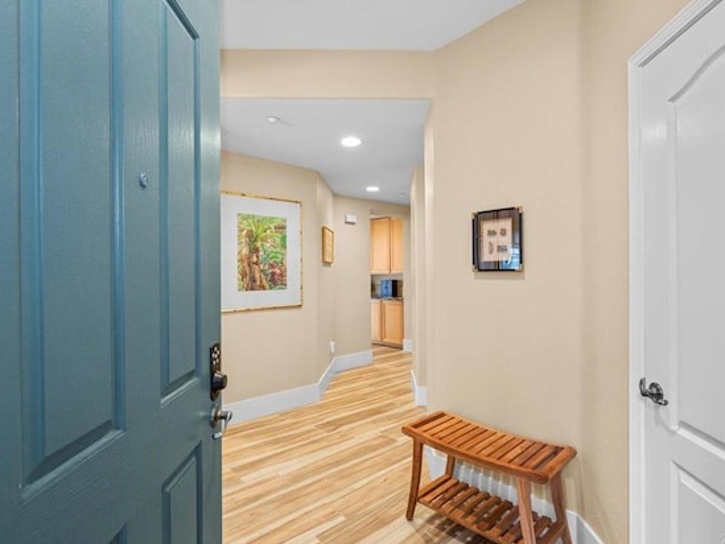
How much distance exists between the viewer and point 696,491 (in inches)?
41.6

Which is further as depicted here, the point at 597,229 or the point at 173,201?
the point at 597,229

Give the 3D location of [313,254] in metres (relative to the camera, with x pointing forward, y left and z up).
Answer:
(4.03, 0.51, 0.19)

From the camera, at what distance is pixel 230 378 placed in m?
3.34

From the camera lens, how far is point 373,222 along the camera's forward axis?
6.54 metres

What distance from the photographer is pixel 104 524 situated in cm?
63

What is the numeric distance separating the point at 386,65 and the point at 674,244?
1792 millimetres

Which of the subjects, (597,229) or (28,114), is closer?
(28,114)

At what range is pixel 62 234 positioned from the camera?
1.79 feet

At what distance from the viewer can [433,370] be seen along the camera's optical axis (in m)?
2.38

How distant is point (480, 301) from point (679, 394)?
98cm

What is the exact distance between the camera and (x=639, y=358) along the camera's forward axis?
1.29m

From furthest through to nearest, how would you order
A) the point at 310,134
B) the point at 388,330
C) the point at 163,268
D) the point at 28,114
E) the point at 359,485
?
the point at 388,330 > the point at 310,134 > the point at 359,485 > the point at 163,268 > the point at 28,114

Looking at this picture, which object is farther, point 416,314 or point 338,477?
point 416,314

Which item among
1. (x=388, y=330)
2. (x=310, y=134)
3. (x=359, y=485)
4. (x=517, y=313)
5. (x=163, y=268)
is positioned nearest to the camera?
(x=163, y=268)

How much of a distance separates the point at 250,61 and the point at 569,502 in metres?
2.86

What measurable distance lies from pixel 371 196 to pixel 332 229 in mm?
809

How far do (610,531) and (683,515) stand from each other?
1.48ft

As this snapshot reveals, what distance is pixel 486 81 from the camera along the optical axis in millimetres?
1981

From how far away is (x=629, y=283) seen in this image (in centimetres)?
134

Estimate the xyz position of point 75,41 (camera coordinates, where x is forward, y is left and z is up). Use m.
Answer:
(0.57, 0.43, 0.34)

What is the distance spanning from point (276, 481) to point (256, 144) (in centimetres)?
248

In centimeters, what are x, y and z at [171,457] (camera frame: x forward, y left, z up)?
(84, 42, -40)
